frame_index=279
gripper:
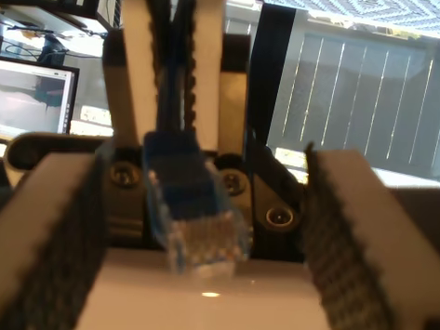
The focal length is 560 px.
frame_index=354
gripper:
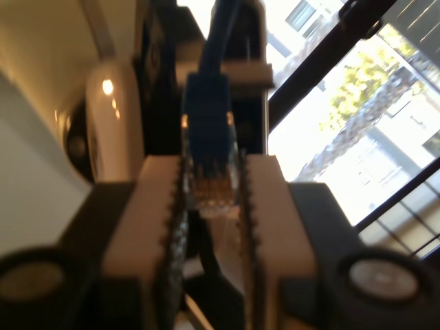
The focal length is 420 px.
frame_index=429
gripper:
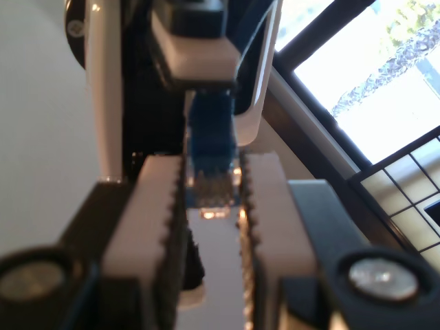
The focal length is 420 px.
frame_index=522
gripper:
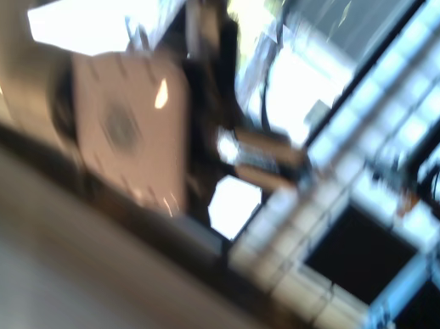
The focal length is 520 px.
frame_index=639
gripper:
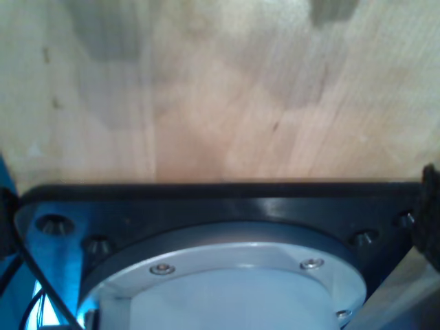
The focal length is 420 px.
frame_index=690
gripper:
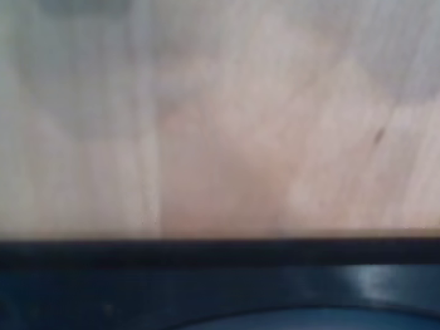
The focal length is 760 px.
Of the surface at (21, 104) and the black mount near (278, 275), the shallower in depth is the surface at (21, 104).
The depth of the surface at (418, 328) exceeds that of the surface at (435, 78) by 0.1 feet.
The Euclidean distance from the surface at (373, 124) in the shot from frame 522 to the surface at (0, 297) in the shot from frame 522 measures 5.0 feet.
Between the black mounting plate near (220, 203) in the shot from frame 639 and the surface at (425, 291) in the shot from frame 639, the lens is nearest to the black mounting plate near (220, 203) in the shot from frame 639.
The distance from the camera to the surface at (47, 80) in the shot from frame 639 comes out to 0.3 feet.
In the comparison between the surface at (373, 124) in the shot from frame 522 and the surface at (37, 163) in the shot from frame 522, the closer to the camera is the surface at (37, 163) in the shot from frame 522.
